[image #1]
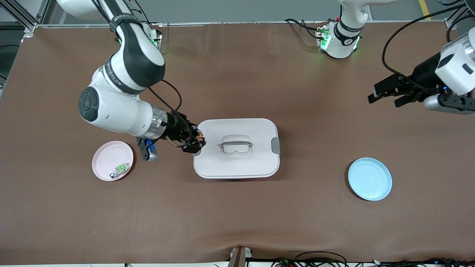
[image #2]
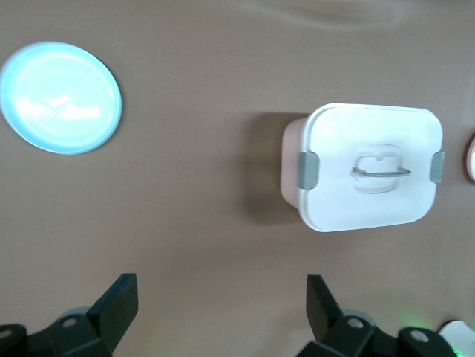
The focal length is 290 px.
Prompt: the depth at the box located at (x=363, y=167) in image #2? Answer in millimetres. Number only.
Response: 550

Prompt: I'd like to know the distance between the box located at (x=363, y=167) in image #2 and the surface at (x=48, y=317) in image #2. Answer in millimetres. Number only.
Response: 679

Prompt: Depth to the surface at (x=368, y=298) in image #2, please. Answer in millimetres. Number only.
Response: 815

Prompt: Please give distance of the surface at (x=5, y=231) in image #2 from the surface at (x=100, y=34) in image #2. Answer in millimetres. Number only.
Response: 394

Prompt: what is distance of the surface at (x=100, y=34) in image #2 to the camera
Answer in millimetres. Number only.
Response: 513

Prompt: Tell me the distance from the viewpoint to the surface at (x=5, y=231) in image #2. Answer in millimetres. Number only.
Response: 514

